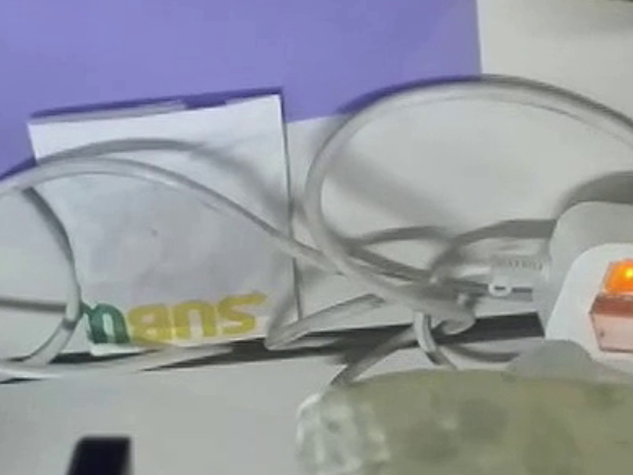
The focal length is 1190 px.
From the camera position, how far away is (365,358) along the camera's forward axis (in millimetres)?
696

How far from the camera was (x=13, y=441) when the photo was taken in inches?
28.91

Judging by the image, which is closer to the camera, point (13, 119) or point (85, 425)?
point (13, 119)

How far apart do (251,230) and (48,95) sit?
0.125m

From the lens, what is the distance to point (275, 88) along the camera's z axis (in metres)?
0.589

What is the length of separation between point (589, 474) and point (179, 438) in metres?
0.480

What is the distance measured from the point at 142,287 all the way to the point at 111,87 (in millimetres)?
119

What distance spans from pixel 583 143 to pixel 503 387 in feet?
1.117

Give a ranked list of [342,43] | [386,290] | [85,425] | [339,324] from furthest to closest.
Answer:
[85,425]
[339,324]
[386,290]
[342,43]

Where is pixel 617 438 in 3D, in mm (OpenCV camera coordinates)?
(74, 50, 298)

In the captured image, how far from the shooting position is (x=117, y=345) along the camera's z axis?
2.218 ft

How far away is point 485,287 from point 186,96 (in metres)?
0.198

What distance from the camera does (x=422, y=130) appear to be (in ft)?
1.995

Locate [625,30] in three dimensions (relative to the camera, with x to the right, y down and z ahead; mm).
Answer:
(144, -96, 583)

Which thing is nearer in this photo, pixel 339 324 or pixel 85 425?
pixel 339 324

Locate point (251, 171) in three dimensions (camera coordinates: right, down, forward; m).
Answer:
(-0.034, -0.033, 0.612)

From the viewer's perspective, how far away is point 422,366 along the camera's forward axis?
2.287 ft

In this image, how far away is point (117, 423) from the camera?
728mm

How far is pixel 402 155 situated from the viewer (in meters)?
0.617

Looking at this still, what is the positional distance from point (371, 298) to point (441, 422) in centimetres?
33.8

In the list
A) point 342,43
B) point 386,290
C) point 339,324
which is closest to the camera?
point 342,43

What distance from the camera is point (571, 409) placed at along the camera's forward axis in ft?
0.992
